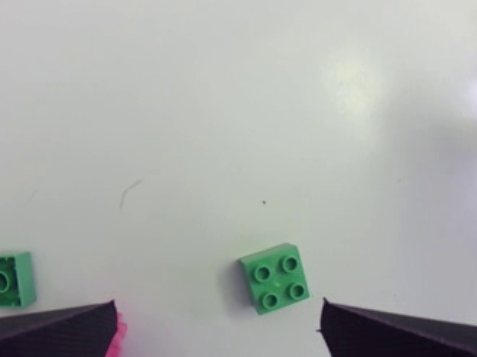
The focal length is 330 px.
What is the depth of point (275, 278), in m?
0.177
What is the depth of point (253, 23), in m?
0.188
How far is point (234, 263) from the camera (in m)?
0.193
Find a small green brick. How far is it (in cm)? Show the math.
Pixel: (271, 266)
Edge pixels: (248, 287), (303, 268)
Size in pixels = sqrt((303 - 248)^2 + (287 - 268)^2) = 58 px
Real size ≈ 3.2 cm
Depth = focal length * real size / size in pixels = 330 * 3.2 / 58 = 18.2 cm
